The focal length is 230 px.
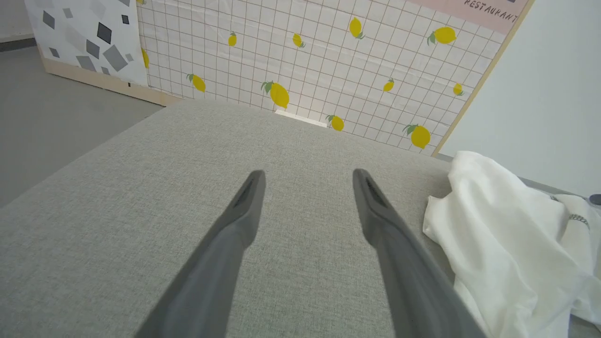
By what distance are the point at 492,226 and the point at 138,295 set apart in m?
0.31

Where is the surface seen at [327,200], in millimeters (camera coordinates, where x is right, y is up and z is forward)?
(32, -45, 259)

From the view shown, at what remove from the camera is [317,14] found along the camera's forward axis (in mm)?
757

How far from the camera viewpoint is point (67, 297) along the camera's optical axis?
142 millimetres

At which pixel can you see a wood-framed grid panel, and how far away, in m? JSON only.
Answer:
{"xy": [305, 56], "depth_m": 0.834}

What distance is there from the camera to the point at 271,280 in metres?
0.18

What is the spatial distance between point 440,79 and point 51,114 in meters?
1.48

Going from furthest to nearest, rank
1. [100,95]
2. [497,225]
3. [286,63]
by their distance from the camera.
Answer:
[100,95]
[286,63]
[497,225]

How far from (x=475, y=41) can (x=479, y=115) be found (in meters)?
0.42

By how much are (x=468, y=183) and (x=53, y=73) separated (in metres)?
1.67

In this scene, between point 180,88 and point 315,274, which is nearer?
point 315,274

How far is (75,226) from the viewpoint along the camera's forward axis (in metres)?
0.18

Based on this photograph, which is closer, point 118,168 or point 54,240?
point 54,240

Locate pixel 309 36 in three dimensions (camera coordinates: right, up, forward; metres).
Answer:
(0.034, 0.432, 0.796)

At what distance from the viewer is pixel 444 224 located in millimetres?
240

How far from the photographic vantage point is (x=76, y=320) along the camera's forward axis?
5.26 inches

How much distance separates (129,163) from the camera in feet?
0.83

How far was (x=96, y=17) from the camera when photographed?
85.9 centimetres
